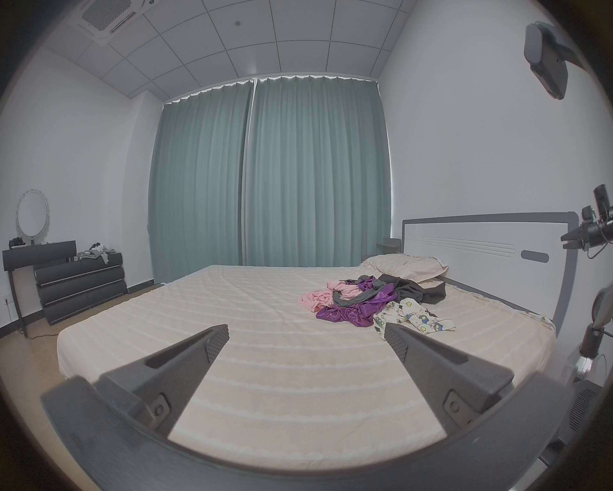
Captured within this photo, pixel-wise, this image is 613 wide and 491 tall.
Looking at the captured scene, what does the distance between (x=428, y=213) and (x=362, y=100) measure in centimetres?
174.9

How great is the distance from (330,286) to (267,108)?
2215 mm

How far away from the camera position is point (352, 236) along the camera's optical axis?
1.88m

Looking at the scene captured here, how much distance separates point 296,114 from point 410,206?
1706 mm

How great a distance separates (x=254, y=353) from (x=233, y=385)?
13.1 centimetres

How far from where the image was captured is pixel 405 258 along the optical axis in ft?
4.20

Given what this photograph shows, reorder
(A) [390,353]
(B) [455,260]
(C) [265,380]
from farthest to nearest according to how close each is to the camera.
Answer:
(B) [455,260]
(A) [390,353]
(C) [265,380]

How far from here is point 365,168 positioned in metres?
1.80

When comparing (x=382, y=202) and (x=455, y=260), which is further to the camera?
(x=382, y=202)

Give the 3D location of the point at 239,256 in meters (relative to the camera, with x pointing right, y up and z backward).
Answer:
(-0.791, -0.139, -1.885)

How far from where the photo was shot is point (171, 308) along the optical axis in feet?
2.01

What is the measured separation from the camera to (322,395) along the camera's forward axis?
286 mm

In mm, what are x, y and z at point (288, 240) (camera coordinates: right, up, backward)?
(-201, 56, -1871)

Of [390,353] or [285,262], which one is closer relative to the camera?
[390,353]

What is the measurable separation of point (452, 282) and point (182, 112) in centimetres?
372.0

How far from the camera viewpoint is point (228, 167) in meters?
1.78

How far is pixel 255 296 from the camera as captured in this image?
853mm

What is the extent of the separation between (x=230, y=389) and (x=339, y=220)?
177.7 centimetres

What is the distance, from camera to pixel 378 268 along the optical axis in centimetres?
127.3

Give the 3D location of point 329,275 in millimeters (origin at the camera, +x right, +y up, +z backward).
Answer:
(183, -238, -1272)

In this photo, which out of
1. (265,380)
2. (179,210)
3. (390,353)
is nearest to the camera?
(265,380)

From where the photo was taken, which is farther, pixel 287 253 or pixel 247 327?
pixel 287 253

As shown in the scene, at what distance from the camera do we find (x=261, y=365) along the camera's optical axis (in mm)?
376
